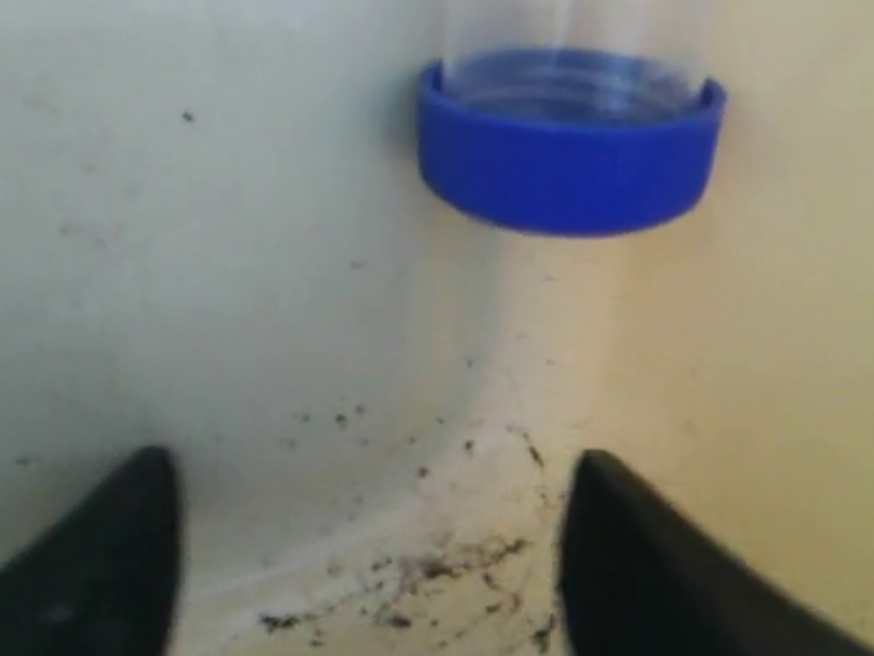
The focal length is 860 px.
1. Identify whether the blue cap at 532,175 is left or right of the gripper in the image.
Hmm, right.
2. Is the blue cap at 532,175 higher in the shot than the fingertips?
Yes.
